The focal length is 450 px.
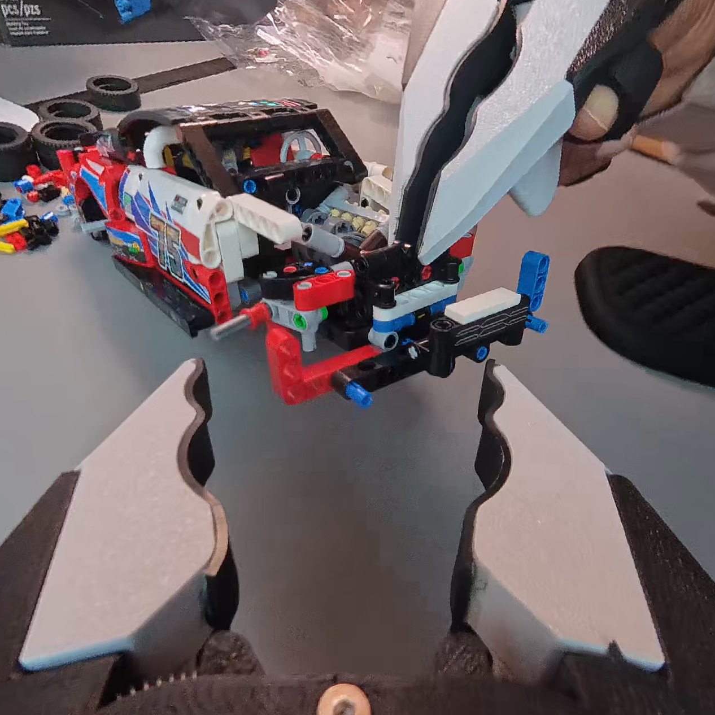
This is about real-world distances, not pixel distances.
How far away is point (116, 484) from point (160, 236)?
145mm

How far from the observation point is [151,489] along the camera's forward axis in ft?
0.27

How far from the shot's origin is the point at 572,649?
0.189 feet

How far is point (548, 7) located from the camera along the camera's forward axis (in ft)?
0.52

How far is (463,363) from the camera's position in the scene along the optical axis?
280 millimetres

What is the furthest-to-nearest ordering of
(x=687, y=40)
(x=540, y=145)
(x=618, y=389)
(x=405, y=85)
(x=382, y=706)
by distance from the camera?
(x=618, y=389)
(x=687, y=40)
(x=405, y=85)
(x=540, y=145)
(x=382, y=706)

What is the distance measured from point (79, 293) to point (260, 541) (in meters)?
0.18

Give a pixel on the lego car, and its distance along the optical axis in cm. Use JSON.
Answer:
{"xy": [251, 225], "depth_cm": 16.8}

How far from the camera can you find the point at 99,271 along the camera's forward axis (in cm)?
27.5

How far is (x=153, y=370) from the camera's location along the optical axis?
23.3cm

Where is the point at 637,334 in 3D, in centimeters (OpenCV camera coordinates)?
(18.2, -1.3, 30.6)

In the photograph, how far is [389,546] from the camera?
19.0 centimetres

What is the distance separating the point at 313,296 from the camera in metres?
0.15

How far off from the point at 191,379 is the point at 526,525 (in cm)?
8.5

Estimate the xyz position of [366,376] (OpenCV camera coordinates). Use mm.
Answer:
(2, 7, 143)

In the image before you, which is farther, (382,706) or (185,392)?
(185,392)

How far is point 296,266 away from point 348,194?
0.198 feet

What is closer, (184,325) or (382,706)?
(382,706)
